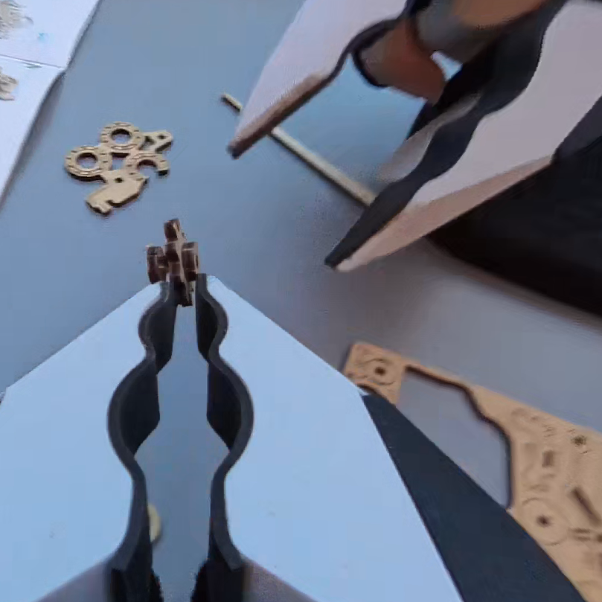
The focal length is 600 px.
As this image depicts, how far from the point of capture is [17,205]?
24.3cm

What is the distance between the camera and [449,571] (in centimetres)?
7.1

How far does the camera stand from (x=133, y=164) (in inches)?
10.49

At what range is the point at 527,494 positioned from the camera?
0.22 meters

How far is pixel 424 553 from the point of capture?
74 mm

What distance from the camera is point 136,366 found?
99 mm

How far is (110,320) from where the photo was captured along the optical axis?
0.11m

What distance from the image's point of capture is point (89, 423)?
85 millimetres

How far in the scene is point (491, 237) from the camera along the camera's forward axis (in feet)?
0.88
